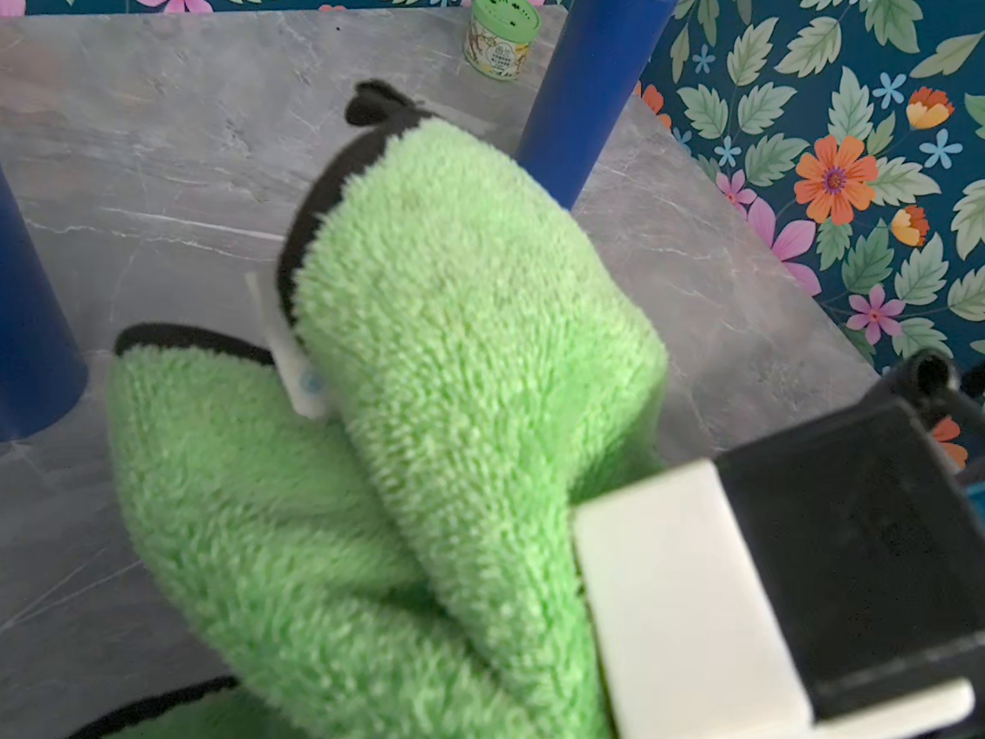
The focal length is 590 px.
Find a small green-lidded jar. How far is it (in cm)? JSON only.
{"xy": [505, 20], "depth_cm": 55.4}
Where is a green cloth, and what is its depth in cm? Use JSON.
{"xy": [511, 380], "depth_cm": 7.9}
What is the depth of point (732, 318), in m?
0.537
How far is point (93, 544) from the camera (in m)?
0.268
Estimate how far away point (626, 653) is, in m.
0.068
